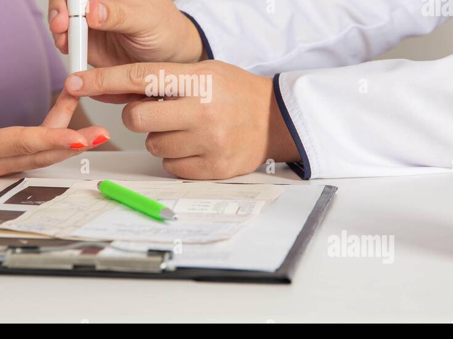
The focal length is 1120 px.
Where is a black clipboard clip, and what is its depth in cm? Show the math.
Pixel: (87, 259)
Opposite edges: (5, 256), (169, 261)
Size in the image = √((169 - 5)² + (261 - 256)²) = 164 px
Actual size ≈ 8.9 cm
Distance from the camera = focal length × actual size / size in the image = 1120 × 8.9 / 164 = 60.8 cm
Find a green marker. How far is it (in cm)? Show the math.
Pixel: (136, 200)
Opposite edges: (97, 183), (175, 218)
Size in the image = √((175 - 97)² + (218 - 183)²) = 85 px
Actual size ≈ 5.4 cm
Distance from the camera = focal length × actual size / size in the image = 1120 × 5.4 / 85 = 71.2 cm
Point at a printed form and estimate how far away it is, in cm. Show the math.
Pixel: (130, 224)
Opposite edges: (2, 224), (283, 191)
Size in the image = √((283 - 2)² + (224 - 191)²) = 283 px
Actual size ≈ 17.5 cm
Distance from the camera = focal length × actual size / size in the image = 1120 × 17.5 / 283 = 69.3 cm
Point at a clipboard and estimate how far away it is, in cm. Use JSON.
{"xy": [117, 263], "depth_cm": 60.9}
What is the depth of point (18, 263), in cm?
61.3
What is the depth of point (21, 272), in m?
0.610
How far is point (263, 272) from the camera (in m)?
0.601
